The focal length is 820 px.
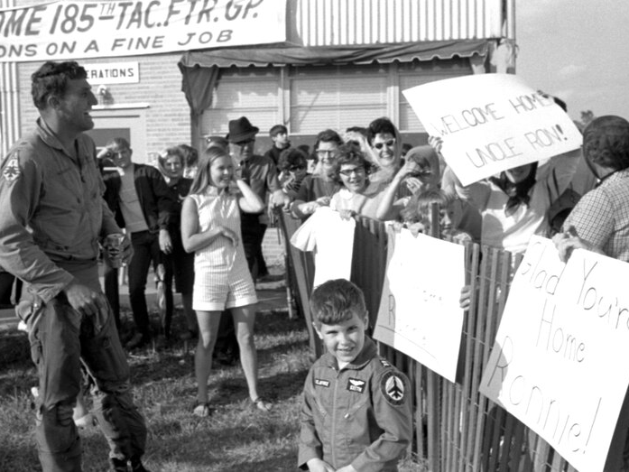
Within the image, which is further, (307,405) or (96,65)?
(96,65)

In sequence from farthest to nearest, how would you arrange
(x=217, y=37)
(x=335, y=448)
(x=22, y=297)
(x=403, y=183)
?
(x=217, y=37), (x=403, y=183), (x=22, y=297), (x=335, y=448)

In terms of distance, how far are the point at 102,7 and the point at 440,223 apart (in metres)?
10.3

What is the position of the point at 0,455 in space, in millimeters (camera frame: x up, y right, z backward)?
(-1286, -1841, -4804)

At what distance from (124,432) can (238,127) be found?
4.12m

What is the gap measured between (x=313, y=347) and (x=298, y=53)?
24.1 feet

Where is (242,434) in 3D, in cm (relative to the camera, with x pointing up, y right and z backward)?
(-122, -44, -504)

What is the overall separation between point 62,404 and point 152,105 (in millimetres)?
9783

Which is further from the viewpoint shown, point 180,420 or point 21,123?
point 21,123

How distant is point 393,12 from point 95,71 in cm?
481

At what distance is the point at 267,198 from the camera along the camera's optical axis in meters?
8.25

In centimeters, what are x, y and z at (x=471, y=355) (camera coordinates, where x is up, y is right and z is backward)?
(-50, 66, -345)

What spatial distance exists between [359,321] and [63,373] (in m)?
1.51

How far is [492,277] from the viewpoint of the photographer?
10.5 ft

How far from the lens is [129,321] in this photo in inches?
318

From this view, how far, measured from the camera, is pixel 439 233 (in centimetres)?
396

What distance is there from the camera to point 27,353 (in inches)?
284

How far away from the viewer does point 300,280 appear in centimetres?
647

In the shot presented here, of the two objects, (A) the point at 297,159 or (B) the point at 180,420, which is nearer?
(B) the point at 180,420

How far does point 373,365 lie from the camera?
3.01 metres

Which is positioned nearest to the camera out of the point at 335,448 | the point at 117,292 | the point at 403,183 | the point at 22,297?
the point at 335,448

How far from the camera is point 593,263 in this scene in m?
2.51

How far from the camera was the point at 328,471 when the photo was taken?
3.05 metres
